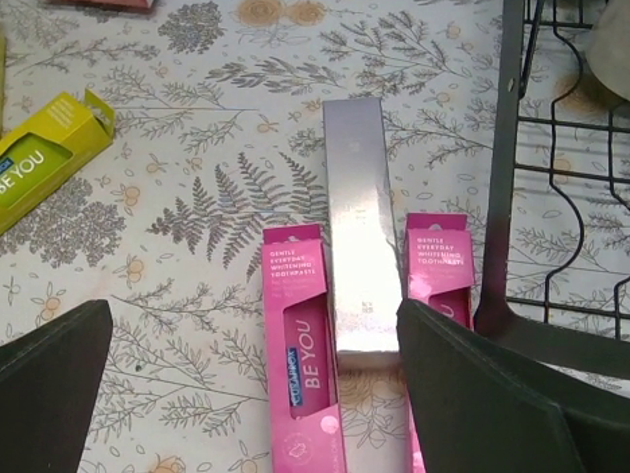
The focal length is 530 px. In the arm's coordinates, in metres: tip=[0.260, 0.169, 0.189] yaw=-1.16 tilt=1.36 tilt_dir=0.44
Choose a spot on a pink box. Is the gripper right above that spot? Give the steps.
Pink box: at (307, 448)
Spot straight below the gripper: (292, 407)
Offset right in the picture: about 0.006 m
Offset up in the picture: about -0.020 m
Picture right, in the arm's axes = (cos(yaw), sin(yaw)) = (cos(-1.16), sin(-1.16)) = (0.399, -0.917)
Picture up, in the arm's axes = (-sin(yaw), cos(yaw)) = (0.917, 0.399)
Move = offset right * picture right + offset up * picture up = 0.006 * (0.399, -0.917) + (-0.020) * (0.917, 0.399) = (-0.016, -0.013) m
Target = tip + move = (0.260, 0.169) + (-0.016, -0.013) = (0.244, 0.156) m
Length of the move = sqrt((-0.016)^2 + (-0.013)^2) = 0.021 m
Lined up (within 0.02 m)? 0.021 >= 0.02, so no
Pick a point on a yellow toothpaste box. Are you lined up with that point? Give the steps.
Yellow toothpaste box: at (32, 161)
Spot straight below the gripper: (292, 407)
Offset right in the picture: about -0.184 m
Offset up in the picture: about 0.176 m
Picture right, in the arm's axes = (cos(yaw), sin(yaw)) = (cos(-1.16), sin(-1.16)) = (0.399, -0.917)
Picture up, in the arm's axes = (-sin(yaw), cos(yaw)) = (0.917, 0.399)
Move = offset right * picture right + offset up * picture up = -0.184 * (0.399, -0.917) + 0.176 * (0.917, 0.399) = (0.088, 0.239) m
Target = tip + move = (0.260, 0.169) + (0.088, 0.239) = (0.348, 0.408) m
Length of the move = sqrt(0.088^2 + 0.239^2) = 0.255 m
Lined up (within 0.02 m)? 0.255 >= 0.02, so no
